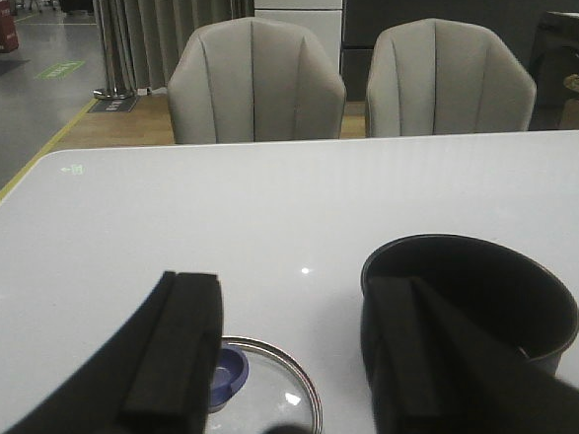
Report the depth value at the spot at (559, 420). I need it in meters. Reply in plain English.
Depth: 0.068m.

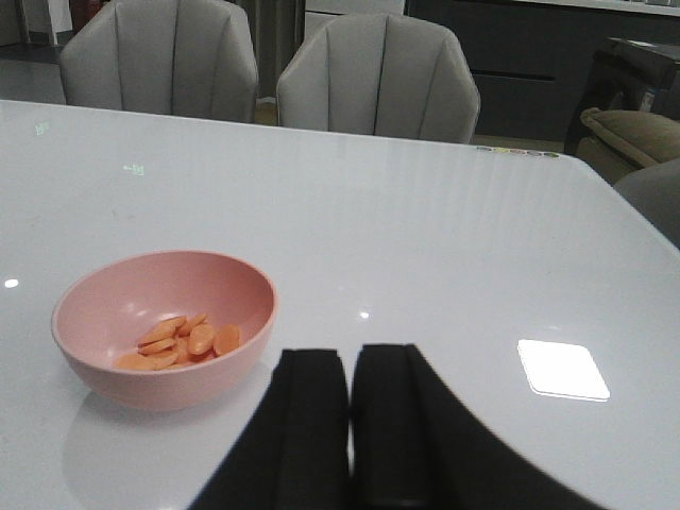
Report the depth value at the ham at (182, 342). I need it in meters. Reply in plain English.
Depth: 0.371m.

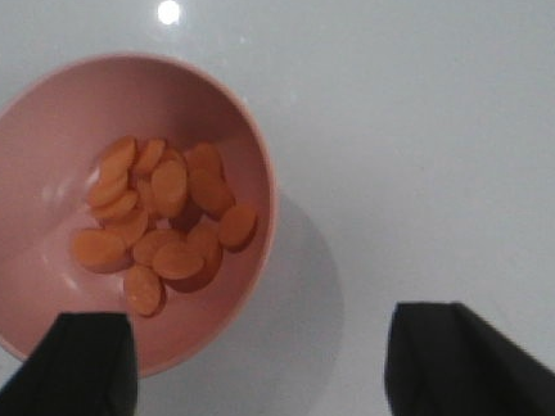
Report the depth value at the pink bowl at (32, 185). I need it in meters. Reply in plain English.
Depth: 0.293m.

